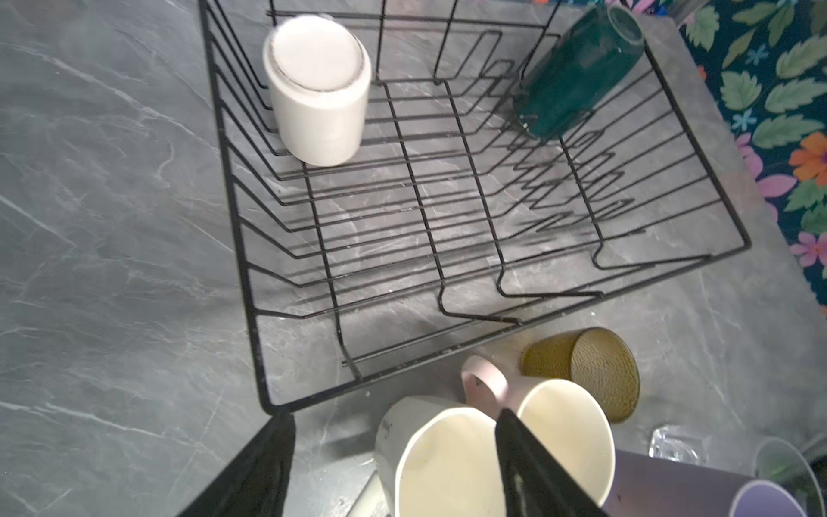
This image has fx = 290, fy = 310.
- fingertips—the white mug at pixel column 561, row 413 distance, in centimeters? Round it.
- Roughly 20 cm.
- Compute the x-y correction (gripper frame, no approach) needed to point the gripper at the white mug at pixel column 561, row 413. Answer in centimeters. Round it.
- Right 13 cm, down 12 cm.
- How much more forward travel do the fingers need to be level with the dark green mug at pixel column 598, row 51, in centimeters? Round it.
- Roughly 28 cm.
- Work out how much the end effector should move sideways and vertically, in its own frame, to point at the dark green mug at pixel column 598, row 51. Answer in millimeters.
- Right 195 mm, up 132 mm.
